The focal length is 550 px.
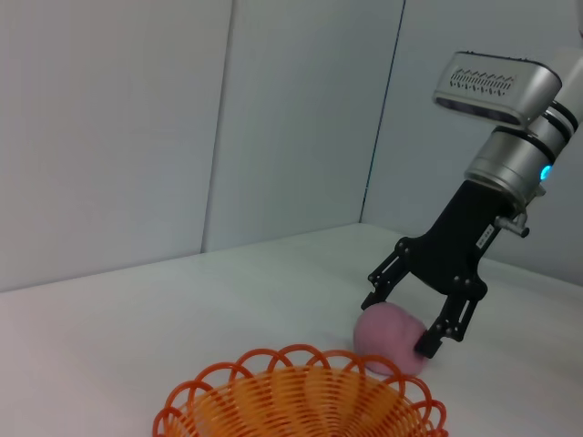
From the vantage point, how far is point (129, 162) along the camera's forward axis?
52.6cm

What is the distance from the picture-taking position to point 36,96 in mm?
440

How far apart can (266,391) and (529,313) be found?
0.406m

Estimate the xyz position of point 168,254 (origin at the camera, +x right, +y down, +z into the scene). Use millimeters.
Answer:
(-127, 36, 602)

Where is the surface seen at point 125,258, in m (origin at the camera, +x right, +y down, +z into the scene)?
(-0.160, 0.037, 0.559)

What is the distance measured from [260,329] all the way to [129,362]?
0.398 ft

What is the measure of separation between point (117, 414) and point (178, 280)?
0.752ft

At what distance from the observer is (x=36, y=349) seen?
15.40 inches

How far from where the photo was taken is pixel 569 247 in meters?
0.762

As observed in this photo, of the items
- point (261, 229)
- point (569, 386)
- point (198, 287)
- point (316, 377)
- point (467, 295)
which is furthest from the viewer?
point (261, 229)

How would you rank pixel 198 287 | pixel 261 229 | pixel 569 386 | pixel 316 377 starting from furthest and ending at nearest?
pixel 261 229, pixel 198 287, pixel 569 386, pixel 316 377

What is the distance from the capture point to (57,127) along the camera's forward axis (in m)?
0.461

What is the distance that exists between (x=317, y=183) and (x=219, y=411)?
19.86 inches

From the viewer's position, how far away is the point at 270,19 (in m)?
0.613

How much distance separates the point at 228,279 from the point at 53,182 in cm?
19.6

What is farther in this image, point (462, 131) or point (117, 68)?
point (462, 131)

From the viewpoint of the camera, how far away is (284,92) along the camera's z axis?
668 mm

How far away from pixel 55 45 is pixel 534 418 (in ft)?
1.499

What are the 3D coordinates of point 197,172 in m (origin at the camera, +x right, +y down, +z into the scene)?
(-0.094, -0.052, 0.597)

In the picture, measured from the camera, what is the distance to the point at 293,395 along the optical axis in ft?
1.093

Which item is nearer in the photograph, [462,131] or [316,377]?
[316,377]

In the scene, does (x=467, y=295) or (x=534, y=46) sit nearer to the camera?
(x=467, y=295)

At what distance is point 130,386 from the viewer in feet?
1.192
